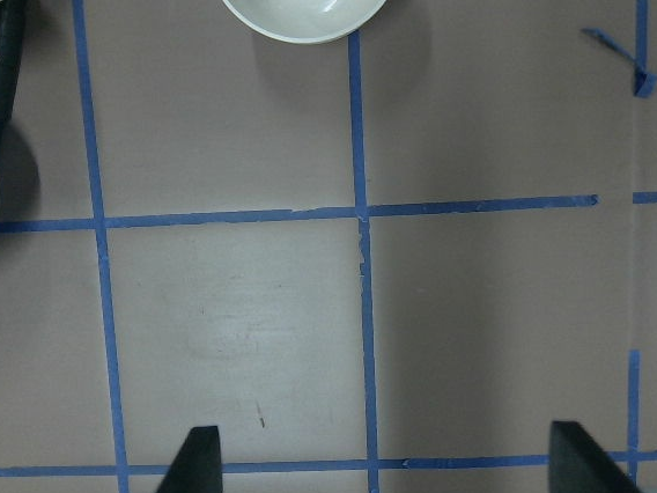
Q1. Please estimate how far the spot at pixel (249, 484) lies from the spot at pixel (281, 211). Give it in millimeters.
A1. 266 millimetres.

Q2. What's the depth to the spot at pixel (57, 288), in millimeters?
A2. 509 millimetres.

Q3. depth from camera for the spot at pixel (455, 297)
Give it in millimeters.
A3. 487 millimetres.

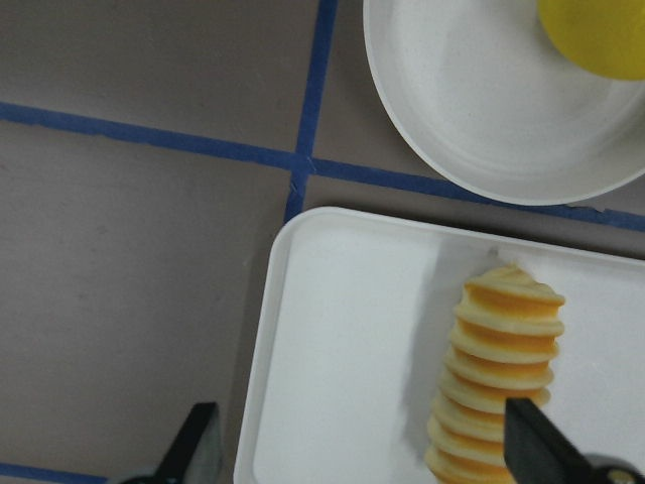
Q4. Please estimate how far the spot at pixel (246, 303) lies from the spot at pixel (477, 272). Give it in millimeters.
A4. 145 millimetres.

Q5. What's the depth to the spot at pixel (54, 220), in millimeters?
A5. 276 millimetres.

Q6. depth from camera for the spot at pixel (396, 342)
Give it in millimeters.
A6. 300 millimetres.

